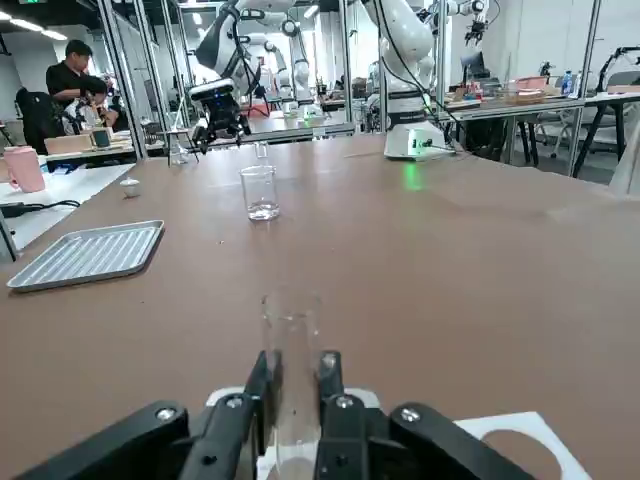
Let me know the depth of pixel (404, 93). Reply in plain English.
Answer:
Depth: 1.213 meters.
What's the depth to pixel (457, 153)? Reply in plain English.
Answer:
Roughly 1.277 meters from the viewpoint.
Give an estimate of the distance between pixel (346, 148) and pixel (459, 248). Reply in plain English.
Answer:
I'd say 1.057 meters.
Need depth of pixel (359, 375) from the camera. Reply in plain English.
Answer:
It's 0.352 meters away.
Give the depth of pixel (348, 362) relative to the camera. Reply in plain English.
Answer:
0.370 meters from the camera.
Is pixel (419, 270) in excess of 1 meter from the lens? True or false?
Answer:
false
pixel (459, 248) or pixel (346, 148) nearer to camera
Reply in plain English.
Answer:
Pretty sure it's pixel (459, 248).
